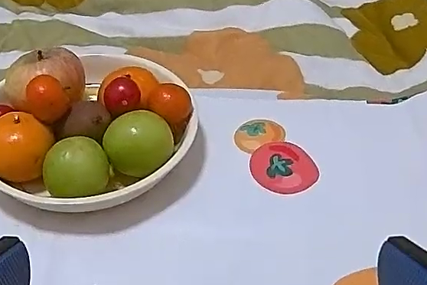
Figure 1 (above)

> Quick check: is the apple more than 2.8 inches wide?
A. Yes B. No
B. No
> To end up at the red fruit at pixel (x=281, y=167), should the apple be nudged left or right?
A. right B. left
A. right
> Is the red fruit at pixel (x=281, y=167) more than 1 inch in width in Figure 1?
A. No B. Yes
B. Yes
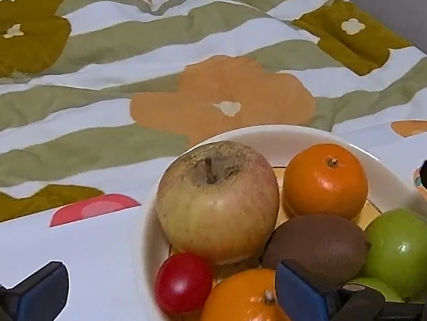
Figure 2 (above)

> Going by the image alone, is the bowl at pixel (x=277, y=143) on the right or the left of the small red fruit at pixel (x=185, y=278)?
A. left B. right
B. right
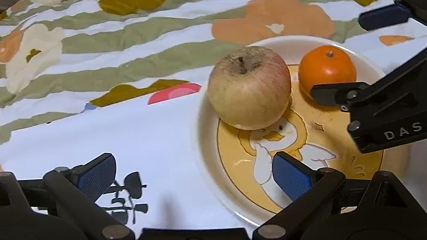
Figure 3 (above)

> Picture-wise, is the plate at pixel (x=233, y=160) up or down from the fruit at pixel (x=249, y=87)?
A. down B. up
A. down
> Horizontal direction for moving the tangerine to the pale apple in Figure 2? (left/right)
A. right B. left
B. left
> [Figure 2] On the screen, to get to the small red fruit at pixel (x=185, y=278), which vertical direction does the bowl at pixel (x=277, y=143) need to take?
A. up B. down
B. down
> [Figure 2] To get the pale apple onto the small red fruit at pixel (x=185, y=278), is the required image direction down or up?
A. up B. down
B. down
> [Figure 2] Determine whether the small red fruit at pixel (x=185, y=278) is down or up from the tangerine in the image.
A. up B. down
B. down
